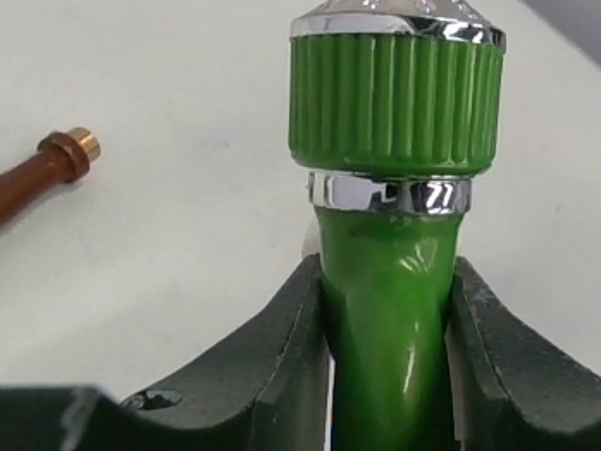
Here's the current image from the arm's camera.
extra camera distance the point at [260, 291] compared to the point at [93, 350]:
1.9 in
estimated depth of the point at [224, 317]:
14.0 in
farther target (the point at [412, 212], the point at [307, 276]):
the point at [307, 276]
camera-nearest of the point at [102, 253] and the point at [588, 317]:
the point at [102, 253]
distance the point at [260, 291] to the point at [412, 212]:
10.6 in
